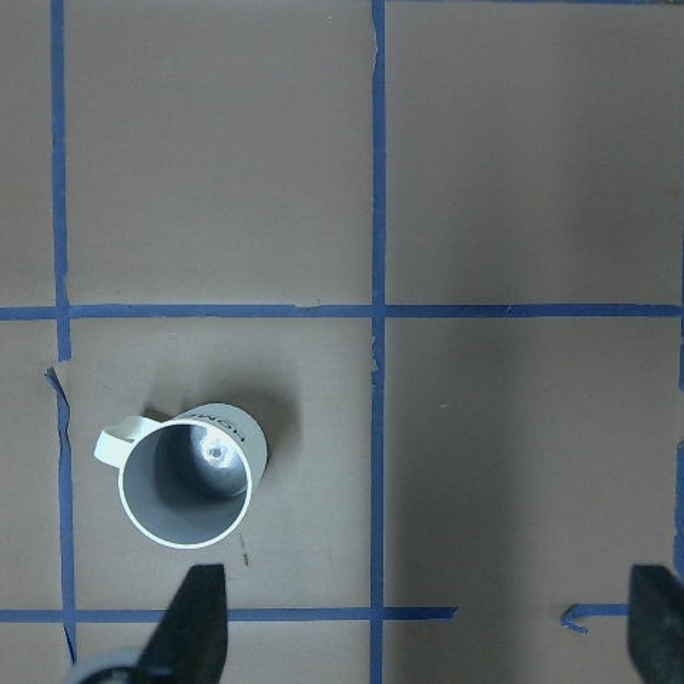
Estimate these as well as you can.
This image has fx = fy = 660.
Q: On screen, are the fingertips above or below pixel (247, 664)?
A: Above
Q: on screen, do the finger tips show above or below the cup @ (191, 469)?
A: Below
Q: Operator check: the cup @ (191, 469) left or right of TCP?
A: Left
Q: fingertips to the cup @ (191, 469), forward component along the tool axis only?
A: Roughly 34.7 cm
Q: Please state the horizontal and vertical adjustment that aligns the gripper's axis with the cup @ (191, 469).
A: Left by 15.3 cm; down by 7.7 cm
